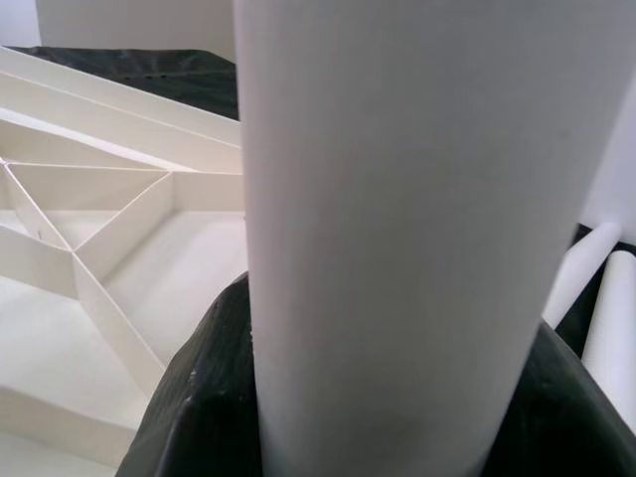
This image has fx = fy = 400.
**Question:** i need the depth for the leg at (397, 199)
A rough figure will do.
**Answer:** It's about 5 centimeters away.

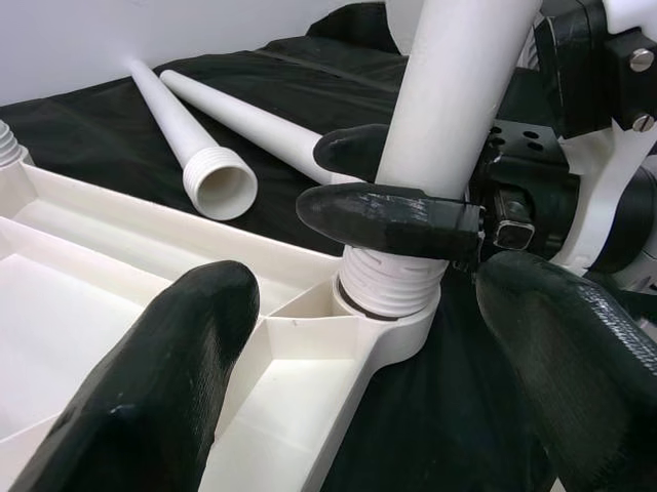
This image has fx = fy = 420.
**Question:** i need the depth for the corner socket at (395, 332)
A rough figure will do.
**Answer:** It's about 20 centimeters away.

